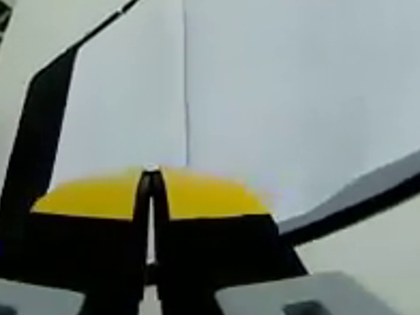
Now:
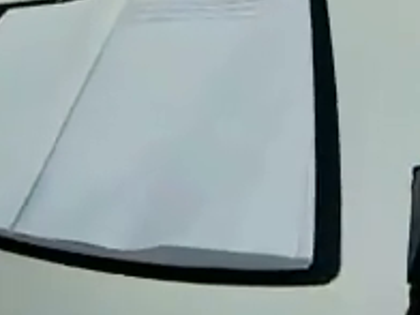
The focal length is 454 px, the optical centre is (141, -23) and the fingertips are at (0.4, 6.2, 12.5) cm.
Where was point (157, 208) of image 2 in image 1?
[324, 145]
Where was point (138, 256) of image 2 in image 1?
[330, 207]
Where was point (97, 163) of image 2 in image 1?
[238, 139]
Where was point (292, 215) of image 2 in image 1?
out of view
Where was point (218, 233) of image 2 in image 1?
[401, 135]
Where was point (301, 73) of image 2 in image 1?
out of view
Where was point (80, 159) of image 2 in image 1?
[219, 144]
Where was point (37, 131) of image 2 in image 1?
[165, 141]
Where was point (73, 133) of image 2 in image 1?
[200, 123]
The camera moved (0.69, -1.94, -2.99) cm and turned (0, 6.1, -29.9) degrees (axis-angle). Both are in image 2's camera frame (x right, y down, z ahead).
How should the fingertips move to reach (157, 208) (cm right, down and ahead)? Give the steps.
Same point in image 1: (324, 145)
Lens distortion: too large to triangulate
Depth by eye: about 24.6 cm
Right of the camera: about 0.9 cm
Down from the camera: about 13.8 cm
Offset = (right, down, depth) - fingertips = (0.9, 13.8, 24.6) - (0.4, 6.2, 12.5) = (0.5, 7.6, 12.1) cm
Between the fingers? no
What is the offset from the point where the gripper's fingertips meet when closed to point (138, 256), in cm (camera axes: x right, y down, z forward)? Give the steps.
Same point in image 1: (330, 207)
Lens distortion: too large to triangulate
Depth by eye: about 22.5 cm
Right of the camera: about -0.2 cm
Down from the camera: about 16.0 cm
Offset = (right, down, depth) - fingertips = (-0.2, 16.0, 22.5) - (0.4, 6.2, 12.5) = (-0.6, 9.8, 10.0) cm
Between the fingers? no
